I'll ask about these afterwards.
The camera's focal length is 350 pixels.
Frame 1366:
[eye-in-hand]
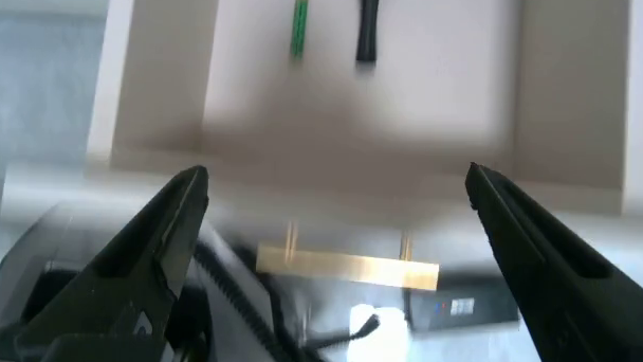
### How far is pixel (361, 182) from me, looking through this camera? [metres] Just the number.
0.374

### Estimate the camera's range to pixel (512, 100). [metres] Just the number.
0.372

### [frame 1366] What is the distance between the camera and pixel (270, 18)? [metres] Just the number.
0.389

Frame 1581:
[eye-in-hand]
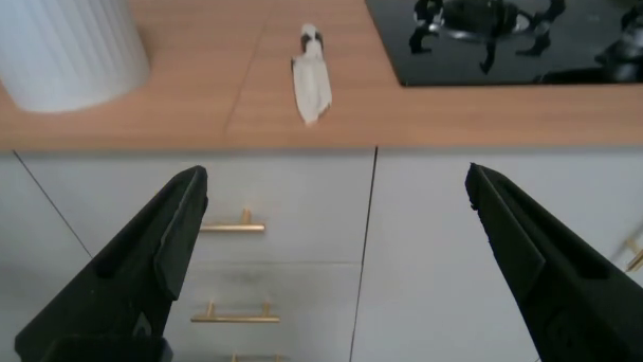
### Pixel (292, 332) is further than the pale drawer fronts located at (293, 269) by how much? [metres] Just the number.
0.169

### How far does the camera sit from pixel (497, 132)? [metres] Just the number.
0.347

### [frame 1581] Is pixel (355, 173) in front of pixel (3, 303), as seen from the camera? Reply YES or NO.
YES.

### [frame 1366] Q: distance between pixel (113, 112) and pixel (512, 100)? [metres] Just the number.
0.379

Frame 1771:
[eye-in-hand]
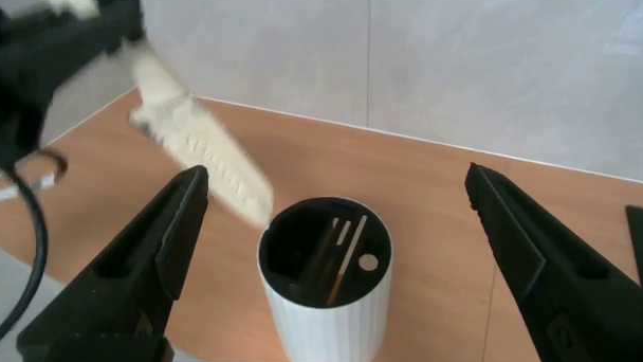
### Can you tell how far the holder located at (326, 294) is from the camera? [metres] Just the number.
0.347

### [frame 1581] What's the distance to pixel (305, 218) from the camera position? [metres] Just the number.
0.444

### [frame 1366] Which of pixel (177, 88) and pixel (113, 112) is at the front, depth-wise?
pixel (113, 112)

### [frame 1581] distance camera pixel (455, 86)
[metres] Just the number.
0.406

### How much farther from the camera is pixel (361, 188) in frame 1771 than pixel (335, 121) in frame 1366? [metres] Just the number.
0.352

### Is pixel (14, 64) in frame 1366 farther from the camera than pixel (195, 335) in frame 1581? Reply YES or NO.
YES.

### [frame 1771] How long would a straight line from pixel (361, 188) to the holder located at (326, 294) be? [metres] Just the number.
0.408

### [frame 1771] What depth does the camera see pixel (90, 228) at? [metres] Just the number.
0.724

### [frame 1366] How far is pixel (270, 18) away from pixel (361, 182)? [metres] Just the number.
0.212

